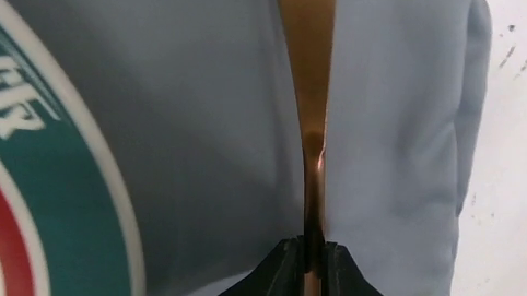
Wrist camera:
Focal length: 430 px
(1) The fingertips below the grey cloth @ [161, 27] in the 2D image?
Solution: Yes.
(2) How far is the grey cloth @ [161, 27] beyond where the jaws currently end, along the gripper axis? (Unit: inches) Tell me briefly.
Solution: Something like 0.5 inches.
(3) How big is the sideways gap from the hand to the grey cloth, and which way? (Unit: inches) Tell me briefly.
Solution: Probably 1.3 inches to the left.
